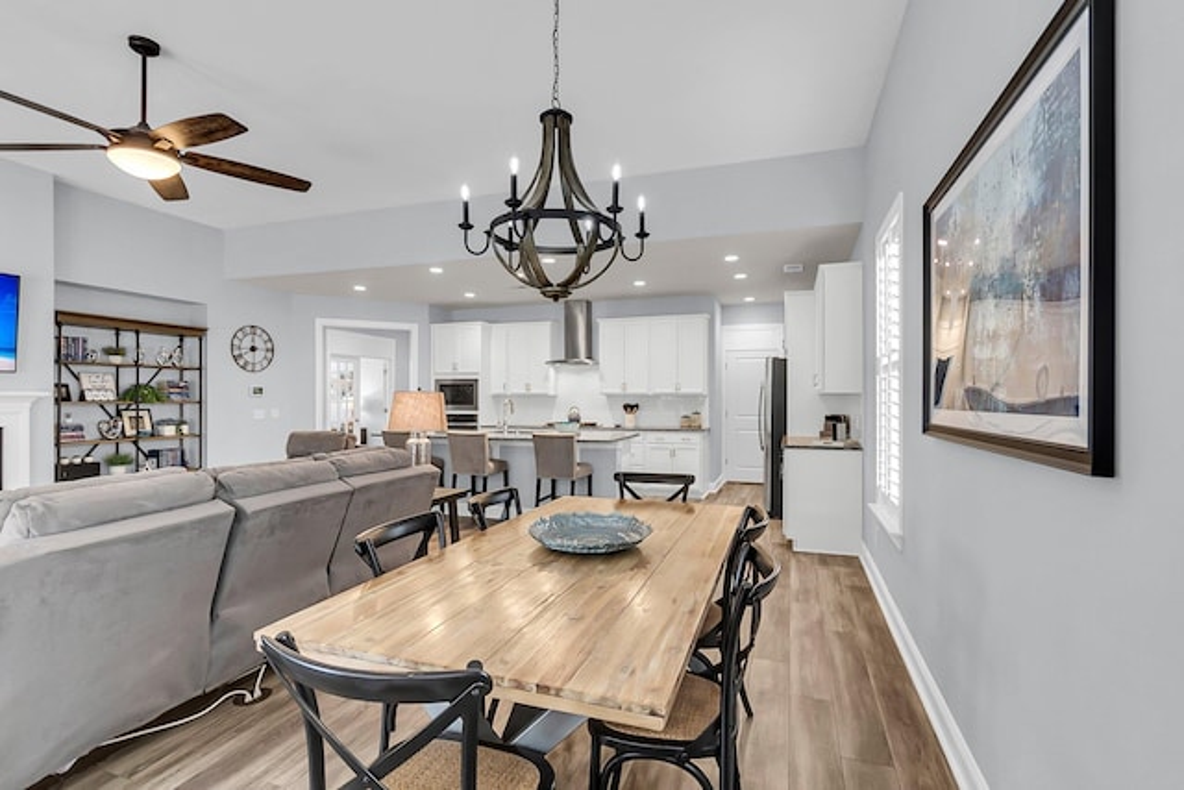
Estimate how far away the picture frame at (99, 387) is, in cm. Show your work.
Endpoints: (80, 386), (115, 386)
Real size ≈ 32.8 cm
Size in the image = 115 − 80 = 35 px
Focal length ≈ 600 px
Depth = focal length × real size ÷ size in the image = 600 × 32.8 ÷ 35 = 562.3 cm
